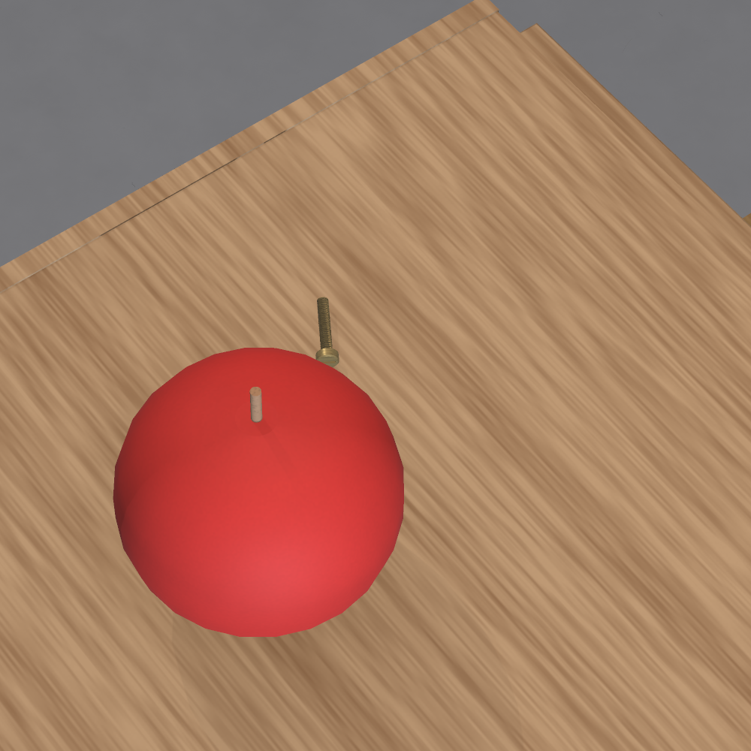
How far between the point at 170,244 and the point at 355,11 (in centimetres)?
153.6

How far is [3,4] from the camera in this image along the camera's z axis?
2192mm

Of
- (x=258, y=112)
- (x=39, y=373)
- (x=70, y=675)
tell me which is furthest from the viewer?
(x=258, y=112)

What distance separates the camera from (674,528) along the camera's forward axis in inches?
24.99

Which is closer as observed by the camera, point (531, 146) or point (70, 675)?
point (70, 675)

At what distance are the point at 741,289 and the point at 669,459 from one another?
0.056 metres

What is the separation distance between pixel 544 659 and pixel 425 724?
0.033 m

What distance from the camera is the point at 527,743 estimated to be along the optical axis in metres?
0.602

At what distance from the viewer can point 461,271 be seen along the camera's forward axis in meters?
0.677

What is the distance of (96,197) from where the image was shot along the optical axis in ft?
6.817

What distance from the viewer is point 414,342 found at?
665 millimetres

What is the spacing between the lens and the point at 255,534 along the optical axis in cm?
57.1

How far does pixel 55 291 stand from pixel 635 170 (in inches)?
6.09

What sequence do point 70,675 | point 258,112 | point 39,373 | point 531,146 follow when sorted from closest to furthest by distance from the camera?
point 70,675
point 39,373
point 531,146
point 258,112

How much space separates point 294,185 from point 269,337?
4.9 cm

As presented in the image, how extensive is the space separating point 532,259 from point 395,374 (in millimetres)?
50

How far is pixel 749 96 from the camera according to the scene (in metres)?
2.147

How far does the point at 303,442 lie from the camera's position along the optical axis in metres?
0.576

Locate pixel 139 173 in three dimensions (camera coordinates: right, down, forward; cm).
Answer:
(-18.6, -15.8, 209.2)

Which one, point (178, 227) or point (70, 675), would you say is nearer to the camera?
point (70, 675)

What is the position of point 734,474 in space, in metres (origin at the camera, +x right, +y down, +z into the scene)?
(0.087, 0.024, 0.644)

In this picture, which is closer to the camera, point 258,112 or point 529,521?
point 529,521

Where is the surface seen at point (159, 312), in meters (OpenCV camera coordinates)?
(-0.054, -0.016, 0.669)
